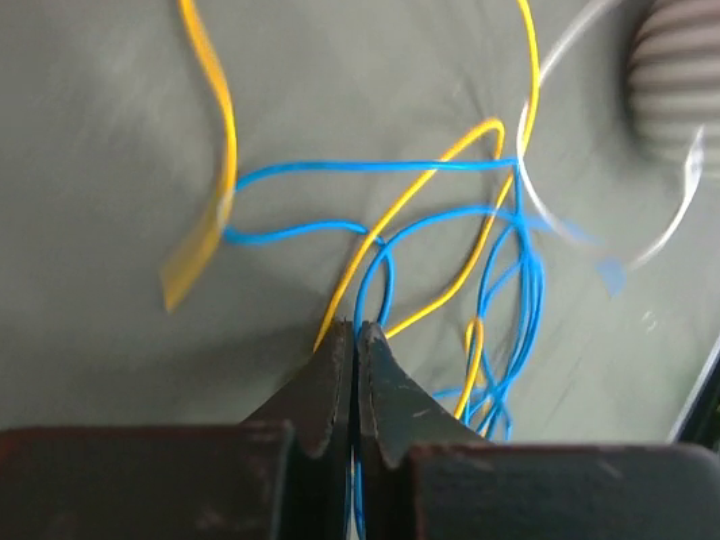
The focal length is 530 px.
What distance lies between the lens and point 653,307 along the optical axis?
0.960ft

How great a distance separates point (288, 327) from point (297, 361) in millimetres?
11

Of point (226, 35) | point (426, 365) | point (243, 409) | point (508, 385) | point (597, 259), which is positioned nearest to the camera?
point (226, 35)

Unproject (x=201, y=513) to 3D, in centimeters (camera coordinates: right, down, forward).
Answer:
(-0.9, 1.4, 3.1)

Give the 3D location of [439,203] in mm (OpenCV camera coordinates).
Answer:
(25, -21, 167)

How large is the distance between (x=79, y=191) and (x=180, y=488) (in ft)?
0.288

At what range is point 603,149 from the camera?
22.7 centimetres

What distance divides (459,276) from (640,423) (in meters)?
0.207

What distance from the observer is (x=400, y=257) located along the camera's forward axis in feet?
0.529

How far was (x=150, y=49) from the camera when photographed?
105 millimetres

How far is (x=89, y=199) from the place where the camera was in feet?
0.339

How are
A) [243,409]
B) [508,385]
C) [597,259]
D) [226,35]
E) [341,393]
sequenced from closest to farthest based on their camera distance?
[341,393] → [226,35] → [243,409] → [508,385] → [597,259]

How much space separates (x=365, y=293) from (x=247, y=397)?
44 millimetres

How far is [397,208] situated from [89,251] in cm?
8.3

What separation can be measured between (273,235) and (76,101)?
5.2cm

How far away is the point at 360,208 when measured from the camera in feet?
0.484

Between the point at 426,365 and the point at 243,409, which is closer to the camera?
the point at 243,409

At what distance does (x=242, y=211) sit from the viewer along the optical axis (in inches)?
4.92

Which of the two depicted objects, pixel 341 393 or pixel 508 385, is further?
pixel 508 385

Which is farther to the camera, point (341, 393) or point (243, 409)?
point (243, 409)

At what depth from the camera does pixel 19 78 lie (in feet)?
0.303

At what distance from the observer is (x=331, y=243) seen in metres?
0.143

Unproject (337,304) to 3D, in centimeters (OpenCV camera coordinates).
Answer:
(-0.6, 1.0, 14.7)
